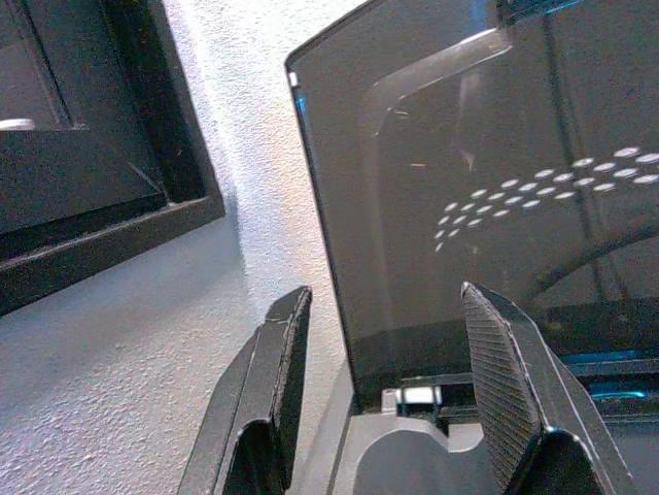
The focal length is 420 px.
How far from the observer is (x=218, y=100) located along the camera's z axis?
18.48 inches

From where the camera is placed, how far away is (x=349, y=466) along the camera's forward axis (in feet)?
0.912

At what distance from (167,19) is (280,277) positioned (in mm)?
310

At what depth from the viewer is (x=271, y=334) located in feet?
0.274

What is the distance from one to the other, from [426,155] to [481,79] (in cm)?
5.8

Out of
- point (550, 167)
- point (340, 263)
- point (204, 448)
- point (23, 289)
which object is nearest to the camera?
point (204, 448)

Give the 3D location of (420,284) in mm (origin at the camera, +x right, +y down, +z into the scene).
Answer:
(67, 29, 316)

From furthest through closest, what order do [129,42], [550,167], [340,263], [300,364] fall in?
1. [129,42]
2. [340,263]
3. [550,167]
4. [300,364]

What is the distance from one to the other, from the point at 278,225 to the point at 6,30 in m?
0.300

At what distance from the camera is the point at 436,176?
0.957 ft

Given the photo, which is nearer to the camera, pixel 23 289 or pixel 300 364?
pixel 300 364

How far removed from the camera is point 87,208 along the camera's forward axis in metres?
0.326

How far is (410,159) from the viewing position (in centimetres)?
29.3

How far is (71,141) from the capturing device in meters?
0.324

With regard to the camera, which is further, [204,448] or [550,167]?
[550,167]

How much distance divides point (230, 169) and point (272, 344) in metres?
0.435

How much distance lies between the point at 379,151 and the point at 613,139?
14.9 cm

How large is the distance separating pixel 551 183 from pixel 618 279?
0.083m

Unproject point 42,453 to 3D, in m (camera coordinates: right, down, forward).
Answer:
(-0.174, 0.124, 0.248)

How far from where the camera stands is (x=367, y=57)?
0.923 feet

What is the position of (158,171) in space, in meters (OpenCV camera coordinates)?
(-0.178, -0.076, 0.423)

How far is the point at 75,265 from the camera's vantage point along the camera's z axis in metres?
0.267

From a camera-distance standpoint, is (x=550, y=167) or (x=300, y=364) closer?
(x=300, y=364)
